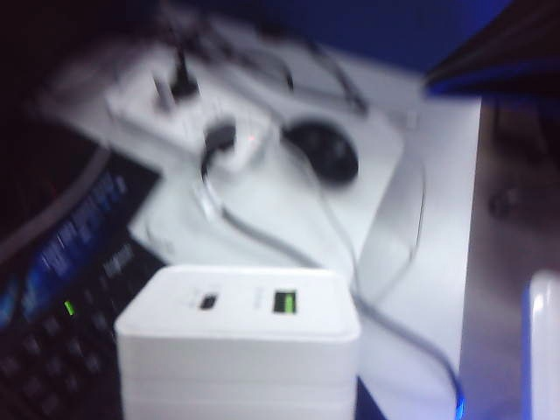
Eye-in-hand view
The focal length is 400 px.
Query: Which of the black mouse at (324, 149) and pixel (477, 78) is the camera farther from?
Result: black mouse at (324, 149)
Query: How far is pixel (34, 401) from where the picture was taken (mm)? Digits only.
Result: 297
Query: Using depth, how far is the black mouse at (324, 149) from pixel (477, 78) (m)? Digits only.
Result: 0.283
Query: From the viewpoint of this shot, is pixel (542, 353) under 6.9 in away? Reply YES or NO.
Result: NO
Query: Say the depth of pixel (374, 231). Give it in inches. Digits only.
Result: 19.6
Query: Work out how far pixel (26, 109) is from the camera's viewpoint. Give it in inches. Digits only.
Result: 18.7
